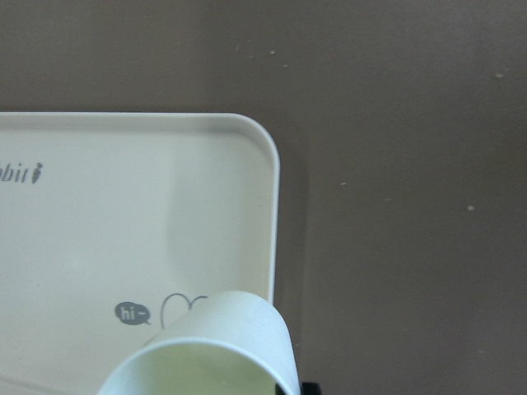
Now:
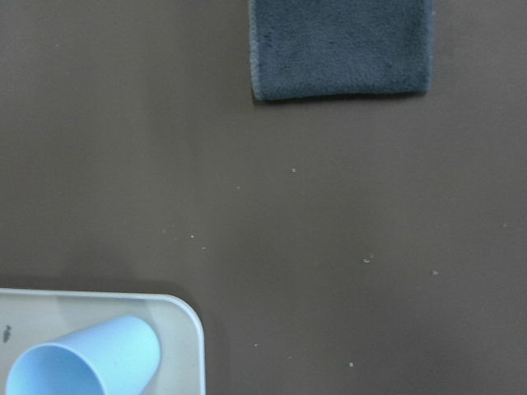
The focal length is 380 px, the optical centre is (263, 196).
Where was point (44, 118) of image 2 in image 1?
out of view
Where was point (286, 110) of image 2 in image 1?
out of view
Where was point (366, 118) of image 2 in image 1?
out of view
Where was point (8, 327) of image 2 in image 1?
out of view
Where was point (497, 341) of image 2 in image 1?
out of view
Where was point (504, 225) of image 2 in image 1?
out of view
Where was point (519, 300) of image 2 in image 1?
out of view
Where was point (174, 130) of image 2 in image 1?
out of view
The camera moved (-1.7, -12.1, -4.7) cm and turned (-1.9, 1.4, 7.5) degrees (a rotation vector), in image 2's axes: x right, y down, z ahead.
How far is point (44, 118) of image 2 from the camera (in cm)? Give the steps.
Same point in image 1: out of view, so can't triangulate
Depth by eye ~ 34.6 cm
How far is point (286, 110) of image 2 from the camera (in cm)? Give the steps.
Same point in image 1: out of view, so can't triangulate
Depth by eye ~ 29.6 cm
